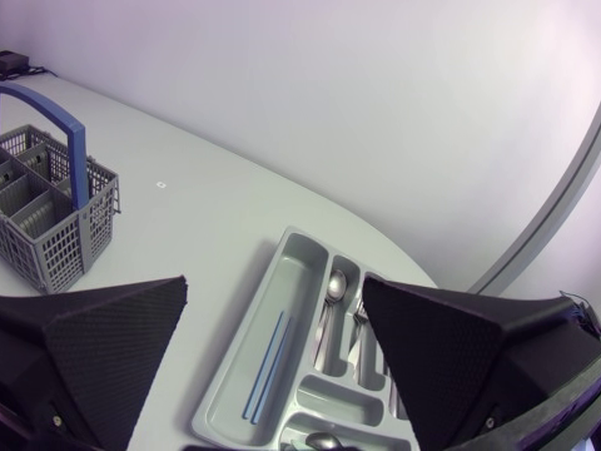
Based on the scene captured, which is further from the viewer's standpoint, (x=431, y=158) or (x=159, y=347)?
(x=431, y=158)

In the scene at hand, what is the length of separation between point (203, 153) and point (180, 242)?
31.5 centimetres

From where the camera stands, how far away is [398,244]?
33.28 inches

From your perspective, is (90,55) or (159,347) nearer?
(159,347)

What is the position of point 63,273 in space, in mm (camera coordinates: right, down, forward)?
(-265, 59, 236)

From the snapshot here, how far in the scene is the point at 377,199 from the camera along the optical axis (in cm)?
77.4

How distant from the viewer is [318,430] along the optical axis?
0.281 meters

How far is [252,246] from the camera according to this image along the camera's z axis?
1.620 feet

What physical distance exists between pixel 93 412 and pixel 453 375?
0.096 meters

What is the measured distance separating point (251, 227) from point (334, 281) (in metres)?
0.185

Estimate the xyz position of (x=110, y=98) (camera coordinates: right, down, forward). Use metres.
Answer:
(-0.584, -0.392, 0.675)

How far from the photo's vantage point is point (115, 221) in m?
0.383

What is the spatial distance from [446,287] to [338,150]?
0.636m

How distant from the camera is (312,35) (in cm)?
55.7

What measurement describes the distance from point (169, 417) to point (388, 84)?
74.4cm

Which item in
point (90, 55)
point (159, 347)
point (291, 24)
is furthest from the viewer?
point (90, 55)

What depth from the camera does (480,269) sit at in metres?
0.861

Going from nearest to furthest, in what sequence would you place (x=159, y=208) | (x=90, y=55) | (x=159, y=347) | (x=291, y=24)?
(x=159, y=347)
(x=159, y=208)
(x=291, y=24)
(x=90, y=55)

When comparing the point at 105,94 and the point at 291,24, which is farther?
the point at 105,94

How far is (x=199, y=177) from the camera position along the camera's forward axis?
0.575m

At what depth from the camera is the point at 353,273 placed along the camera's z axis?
0.492 m

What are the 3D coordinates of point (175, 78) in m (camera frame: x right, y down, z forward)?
(-0.330, -0.396, 0.640)

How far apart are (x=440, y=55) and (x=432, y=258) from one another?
0.610 metres
